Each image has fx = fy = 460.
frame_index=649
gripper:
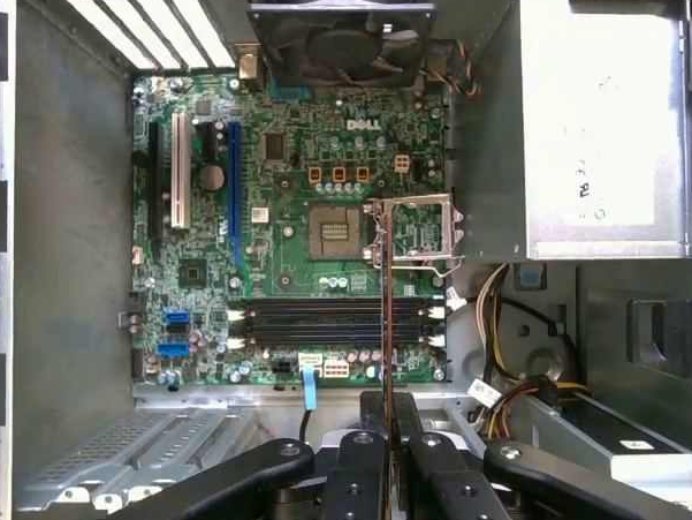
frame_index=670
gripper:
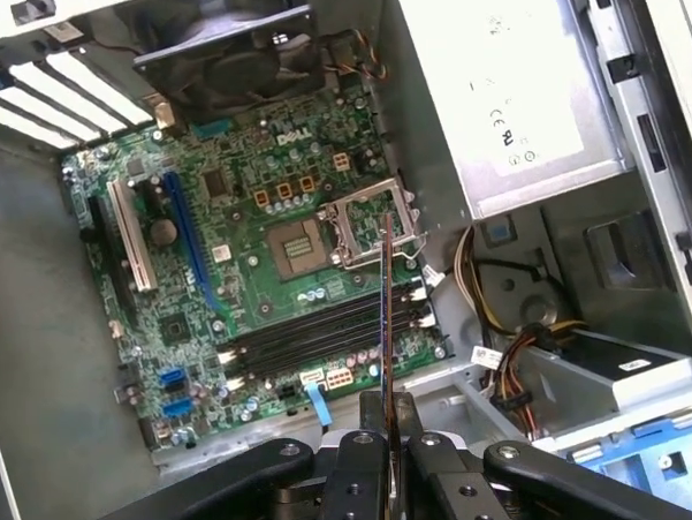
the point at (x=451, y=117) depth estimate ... 0.213 meters
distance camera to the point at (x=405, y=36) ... 0.225 meters
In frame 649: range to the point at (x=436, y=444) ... 0.112 meters
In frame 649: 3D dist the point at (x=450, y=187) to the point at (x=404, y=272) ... 0.079 meters
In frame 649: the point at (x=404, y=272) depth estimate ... 0.352 meters
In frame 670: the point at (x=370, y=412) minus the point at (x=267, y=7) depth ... -0.075 meters
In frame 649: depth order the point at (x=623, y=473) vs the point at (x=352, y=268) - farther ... The point at (x=352, y=268)
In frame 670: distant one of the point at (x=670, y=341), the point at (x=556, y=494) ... The point at (x=670, y=341)
